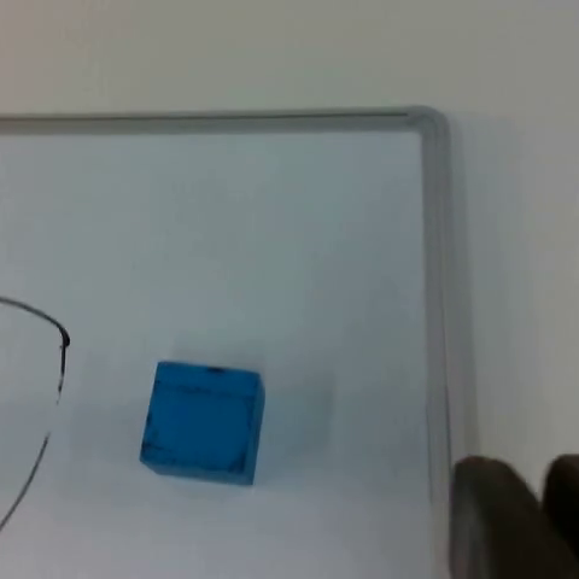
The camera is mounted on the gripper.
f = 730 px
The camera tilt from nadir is 25 deg.
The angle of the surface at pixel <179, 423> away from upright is 86 deg.
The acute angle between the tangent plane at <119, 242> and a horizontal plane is 1 deg.
